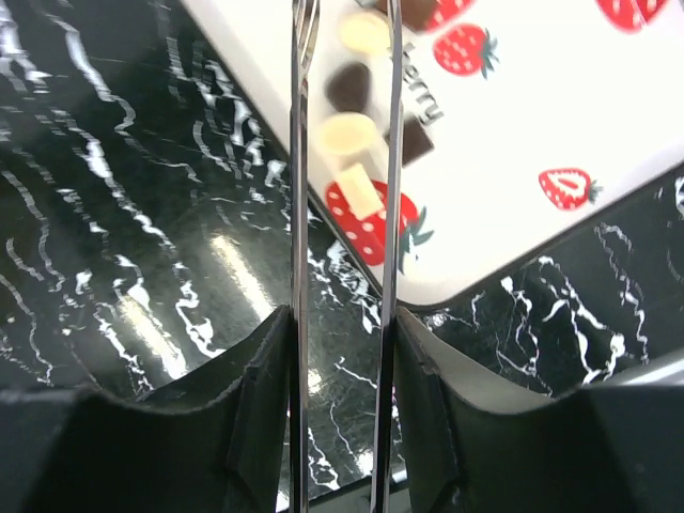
Operator: Measure how far the white tray at <513, 118> is from the gripper's fingertips. Answer in a sentence.
Robot: It measures 22.0 cm.
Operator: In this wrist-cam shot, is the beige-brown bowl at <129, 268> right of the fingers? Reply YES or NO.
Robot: I'd need a view that shows the beige-brown bowl, and this one doesn't.
Operator: How far ahead along the tool axis is the chocolate at <348, 86> from the TCP? Tell me briefly.
Robot: Something like 19.4 cm.
